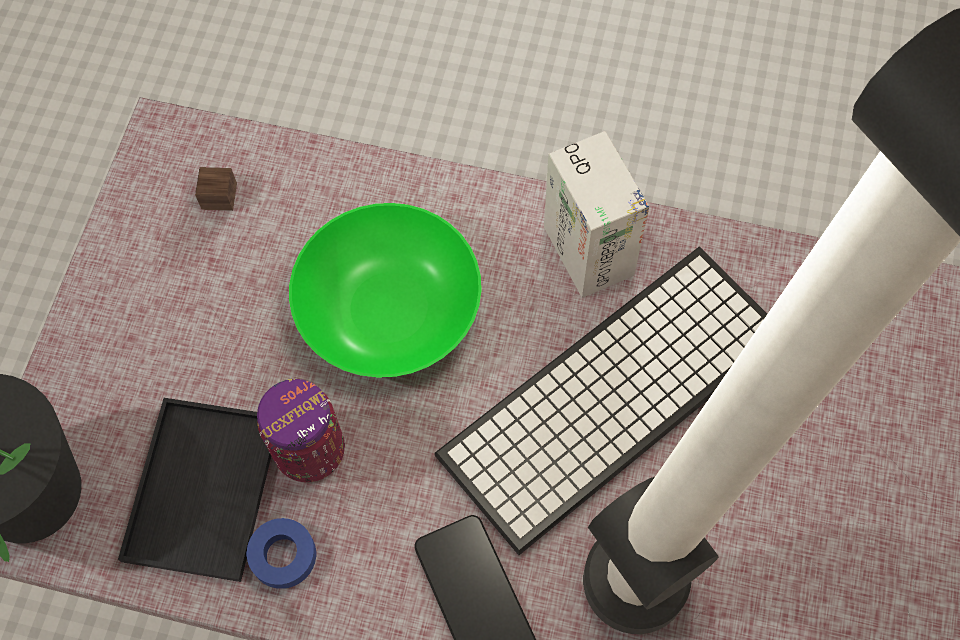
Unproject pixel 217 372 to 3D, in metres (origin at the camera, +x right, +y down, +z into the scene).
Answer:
(-0.270, 0.054, 1.300)

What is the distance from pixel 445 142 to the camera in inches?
83.54

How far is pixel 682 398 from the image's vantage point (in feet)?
4.143

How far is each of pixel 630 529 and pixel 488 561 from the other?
221 millimetres

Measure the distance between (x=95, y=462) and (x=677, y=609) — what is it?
23.14 inches

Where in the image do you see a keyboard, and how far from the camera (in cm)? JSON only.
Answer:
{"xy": [603, 400], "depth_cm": 126.6}

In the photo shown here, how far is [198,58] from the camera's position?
2199 mm

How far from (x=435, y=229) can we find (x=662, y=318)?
253 mm

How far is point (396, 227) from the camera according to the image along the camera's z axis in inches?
52.47

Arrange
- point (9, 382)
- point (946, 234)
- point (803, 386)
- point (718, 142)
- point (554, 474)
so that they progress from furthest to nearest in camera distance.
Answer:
point (718, 142), point (554, 474), point (9, 382), point (803, 386), point (946, 234)

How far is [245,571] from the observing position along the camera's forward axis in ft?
3.992

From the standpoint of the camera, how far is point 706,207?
2.064m

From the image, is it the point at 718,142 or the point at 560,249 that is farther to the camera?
the point at 718,142

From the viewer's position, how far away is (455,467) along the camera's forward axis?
1.241 metres

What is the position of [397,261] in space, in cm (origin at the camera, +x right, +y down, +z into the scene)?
(-8.8, -6.2, 134.2)

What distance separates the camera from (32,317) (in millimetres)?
2004

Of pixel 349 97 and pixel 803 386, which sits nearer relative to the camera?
pixel 803 386

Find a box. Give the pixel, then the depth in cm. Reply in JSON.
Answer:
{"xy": [594, 213], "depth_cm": 119.5}

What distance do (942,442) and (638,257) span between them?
0.358m
